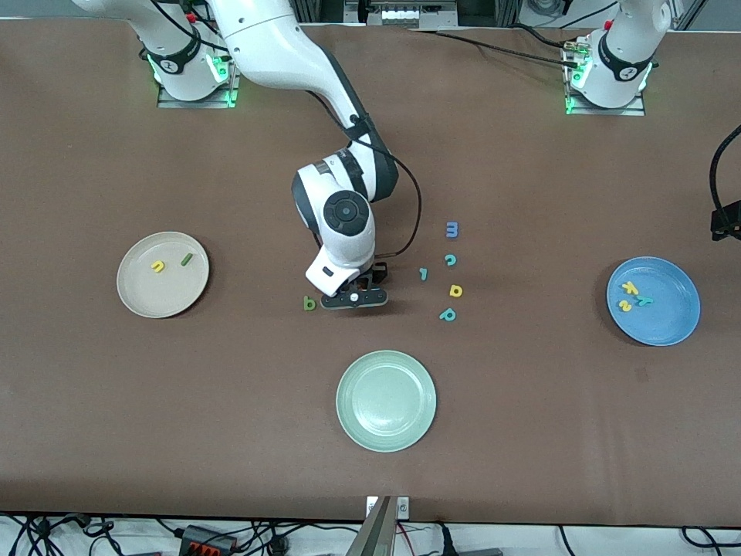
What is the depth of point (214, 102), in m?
1.28
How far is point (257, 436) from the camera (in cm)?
100.9
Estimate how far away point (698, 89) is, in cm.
128.1
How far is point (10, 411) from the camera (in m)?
1.02
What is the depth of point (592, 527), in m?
0.96
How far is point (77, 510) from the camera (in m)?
0.96
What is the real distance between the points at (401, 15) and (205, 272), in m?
1.65
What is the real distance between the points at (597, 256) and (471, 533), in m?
0.64
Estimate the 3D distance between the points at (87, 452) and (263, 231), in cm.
56.9
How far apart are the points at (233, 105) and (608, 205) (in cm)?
94.4
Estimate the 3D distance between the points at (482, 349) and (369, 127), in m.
0.52
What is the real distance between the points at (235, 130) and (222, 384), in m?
0.61
